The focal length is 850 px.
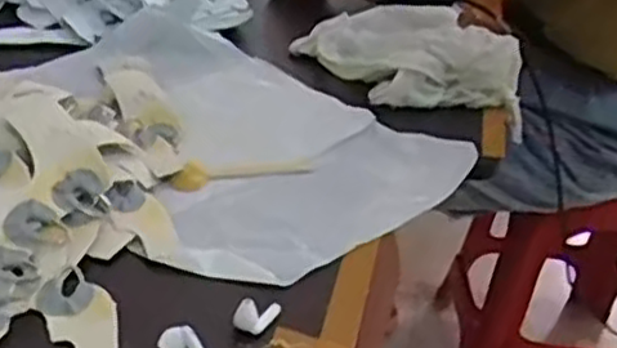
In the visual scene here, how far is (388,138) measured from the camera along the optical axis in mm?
697

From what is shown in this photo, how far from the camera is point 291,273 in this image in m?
0.528

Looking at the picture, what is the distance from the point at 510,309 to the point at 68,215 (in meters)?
1.158

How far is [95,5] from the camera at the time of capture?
85.6 cm

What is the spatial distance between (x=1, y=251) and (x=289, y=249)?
7.02 inches

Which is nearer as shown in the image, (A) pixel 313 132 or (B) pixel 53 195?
(B) pixel 53 195

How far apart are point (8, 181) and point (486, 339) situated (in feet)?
3.887

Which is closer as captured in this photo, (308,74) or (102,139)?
(102,139)

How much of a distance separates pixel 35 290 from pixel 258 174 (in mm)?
204

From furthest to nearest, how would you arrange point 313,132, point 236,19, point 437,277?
1. point 437,277
2. point 236,19
3. point 313,132

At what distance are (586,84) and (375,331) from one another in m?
0.582

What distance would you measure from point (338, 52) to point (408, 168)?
0.191 metres

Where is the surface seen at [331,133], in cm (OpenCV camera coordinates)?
(1.9, -3.3, 69.9)

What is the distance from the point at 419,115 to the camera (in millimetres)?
737

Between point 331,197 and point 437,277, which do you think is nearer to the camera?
point 331,197

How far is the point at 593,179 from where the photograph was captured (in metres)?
1.284

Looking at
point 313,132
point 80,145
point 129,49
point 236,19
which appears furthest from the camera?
point 236,19

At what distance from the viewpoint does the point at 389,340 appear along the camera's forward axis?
158.9 cm

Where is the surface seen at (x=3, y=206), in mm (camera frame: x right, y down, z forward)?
(-187, 20, 510)

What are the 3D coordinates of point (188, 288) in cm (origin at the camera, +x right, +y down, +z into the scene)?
(-7.1, 6.8, 50.1)

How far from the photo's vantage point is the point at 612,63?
125.2cm

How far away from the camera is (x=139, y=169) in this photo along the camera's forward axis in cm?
59.4

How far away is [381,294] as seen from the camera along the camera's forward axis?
5.098 feet
